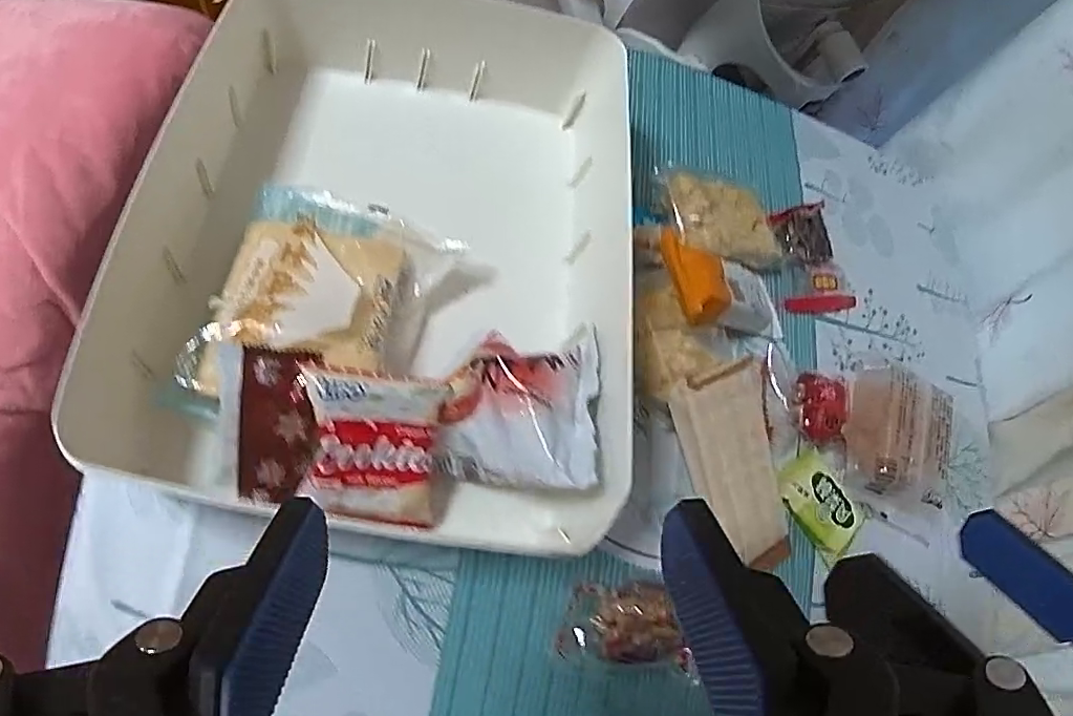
### To shift a digital zoom from framing the red-and-white packet at (x=521, y=424) to framing the cracker packet at (x=312, y=288), which horizontal direction must the view pan in the image, right or left?
left

### If the goal is to get the cracker packet at (x=312, y=288) nearer the photo's vertical midline, should I tap its left or right side?
left

